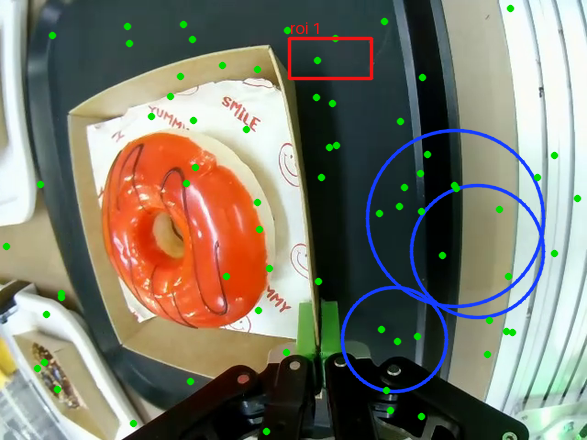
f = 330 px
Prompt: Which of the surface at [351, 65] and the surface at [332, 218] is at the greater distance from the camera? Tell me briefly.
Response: I'd go with the surface at [332, 218].

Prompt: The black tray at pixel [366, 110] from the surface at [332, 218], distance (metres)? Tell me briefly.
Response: Approximately 0.052 m.

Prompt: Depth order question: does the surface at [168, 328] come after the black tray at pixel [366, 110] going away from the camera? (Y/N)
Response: Y

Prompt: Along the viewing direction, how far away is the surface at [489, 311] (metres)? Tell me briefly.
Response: Close to 0.149 m.

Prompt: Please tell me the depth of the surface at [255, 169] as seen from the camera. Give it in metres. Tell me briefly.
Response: Maybe 0.143 m.

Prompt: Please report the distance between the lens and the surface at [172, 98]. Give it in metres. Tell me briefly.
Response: 0.144 m or so.

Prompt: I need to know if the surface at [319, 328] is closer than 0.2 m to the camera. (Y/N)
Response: Y

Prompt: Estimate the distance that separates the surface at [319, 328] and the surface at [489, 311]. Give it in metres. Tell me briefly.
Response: I'd say 0.093 m.

